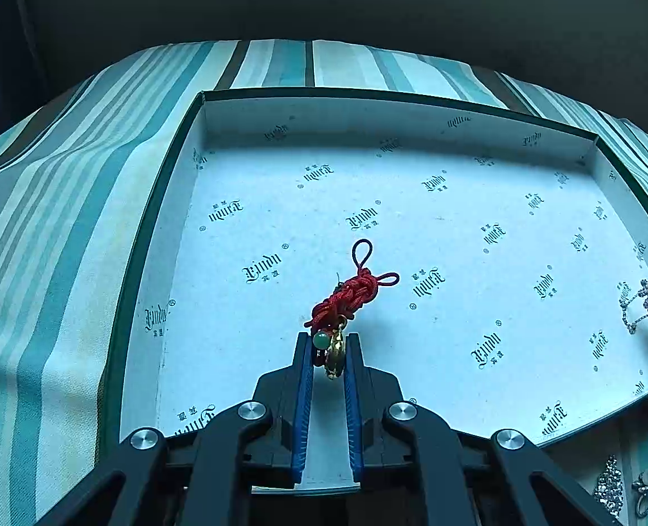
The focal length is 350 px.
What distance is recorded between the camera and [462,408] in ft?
0.407

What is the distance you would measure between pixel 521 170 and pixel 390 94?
11.7cm

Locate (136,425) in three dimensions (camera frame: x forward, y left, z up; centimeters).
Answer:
(9.5, 6.3, -5.5)

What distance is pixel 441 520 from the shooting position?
4.4cm

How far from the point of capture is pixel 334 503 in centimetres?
10.2

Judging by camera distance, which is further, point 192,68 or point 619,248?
point 192,68

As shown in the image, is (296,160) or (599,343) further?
(296,160)

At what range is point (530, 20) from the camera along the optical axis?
1.650ft

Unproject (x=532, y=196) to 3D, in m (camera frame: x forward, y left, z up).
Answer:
(0.210, -0.147, 0.047)

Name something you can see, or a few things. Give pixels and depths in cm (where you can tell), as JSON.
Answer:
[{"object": "red knotted cord charm", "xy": [347, 295]}, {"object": "shallow white box", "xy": [441, 121], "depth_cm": 21.8}]

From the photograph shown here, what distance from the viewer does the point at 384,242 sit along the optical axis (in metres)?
0.172

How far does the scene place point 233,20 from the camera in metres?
0.530

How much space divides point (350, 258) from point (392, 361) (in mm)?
54

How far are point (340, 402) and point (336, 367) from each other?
0.060 feet

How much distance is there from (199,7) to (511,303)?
2.285 ft

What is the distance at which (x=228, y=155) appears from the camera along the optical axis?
20.5cm

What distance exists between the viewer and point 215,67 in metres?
0.337
